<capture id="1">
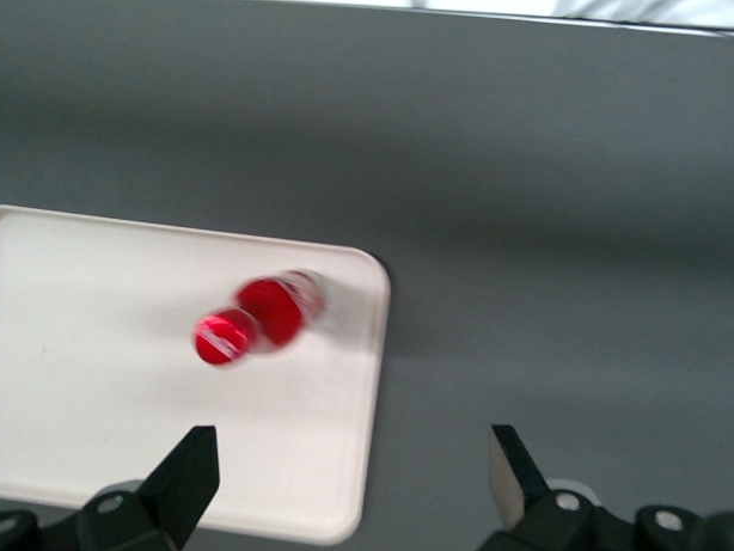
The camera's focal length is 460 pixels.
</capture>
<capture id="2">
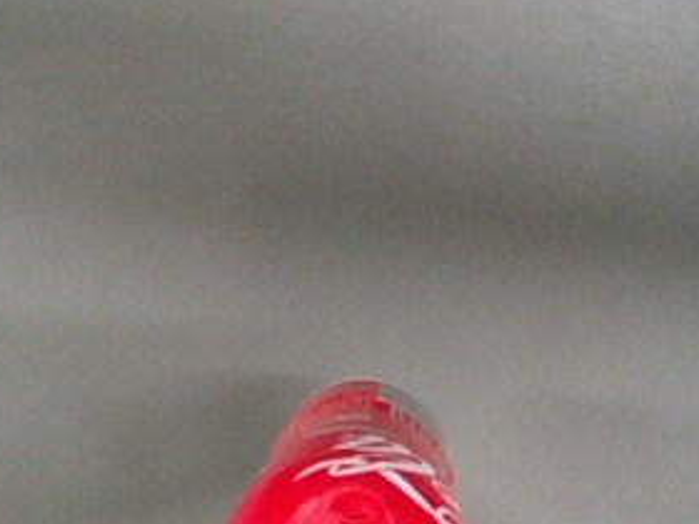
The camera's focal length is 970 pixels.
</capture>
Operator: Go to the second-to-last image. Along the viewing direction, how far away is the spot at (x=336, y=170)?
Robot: 39 cm
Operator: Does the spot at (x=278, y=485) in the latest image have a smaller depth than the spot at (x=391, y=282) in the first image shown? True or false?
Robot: true
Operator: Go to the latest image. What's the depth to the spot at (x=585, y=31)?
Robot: 40 cm
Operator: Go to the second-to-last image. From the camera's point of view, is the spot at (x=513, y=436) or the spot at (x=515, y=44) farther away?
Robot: the spot at (x=515, y=44)
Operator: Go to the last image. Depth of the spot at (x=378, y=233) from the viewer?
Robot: 41 cm
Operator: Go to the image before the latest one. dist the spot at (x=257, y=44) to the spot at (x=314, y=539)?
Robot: 44 cm
